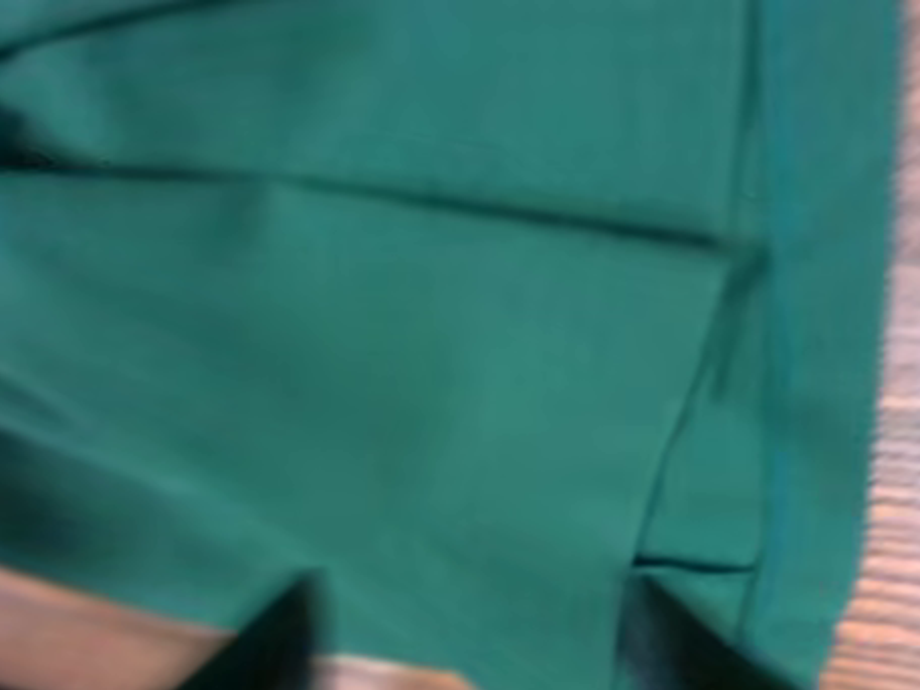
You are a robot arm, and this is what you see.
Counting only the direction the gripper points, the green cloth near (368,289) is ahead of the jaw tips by 8.7 centimeters.
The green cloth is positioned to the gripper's left.
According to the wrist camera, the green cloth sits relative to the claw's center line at 1.8 centimeters up.
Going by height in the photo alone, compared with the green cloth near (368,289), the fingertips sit lower.
